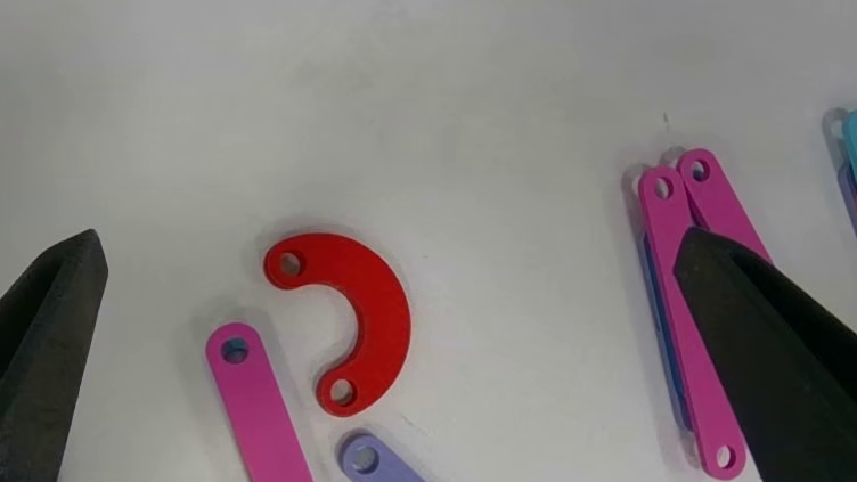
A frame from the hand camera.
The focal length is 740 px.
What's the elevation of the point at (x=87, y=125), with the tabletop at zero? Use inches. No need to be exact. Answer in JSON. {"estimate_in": 0}
